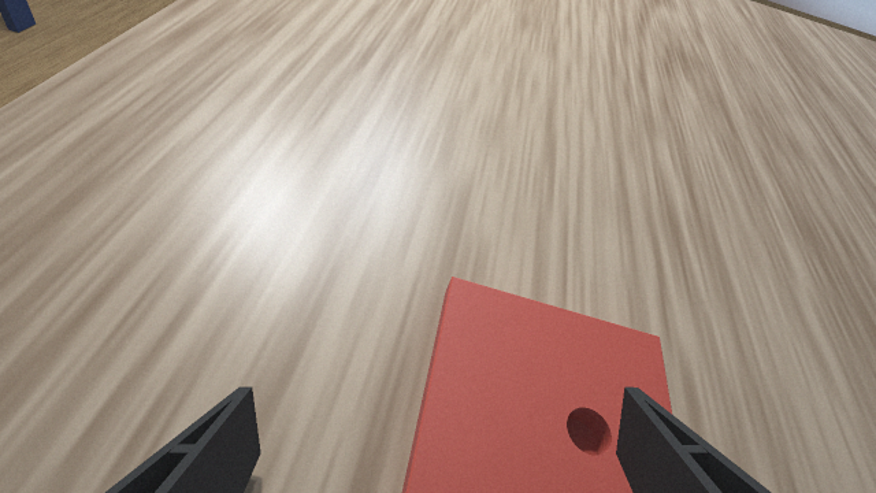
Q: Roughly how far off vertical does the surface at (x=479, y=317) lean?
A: 90 degrees
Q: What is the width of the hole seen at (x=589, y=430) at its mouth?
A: 1.3 cm
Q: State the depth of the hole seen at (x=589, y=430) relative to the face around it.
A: 0.8 cm
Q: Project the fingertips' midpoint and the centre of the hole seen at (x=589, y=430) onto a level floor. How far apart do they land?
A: 4.4 cm
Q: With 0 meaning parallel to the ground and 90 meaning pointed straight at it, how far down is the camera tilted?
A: 47 degrees
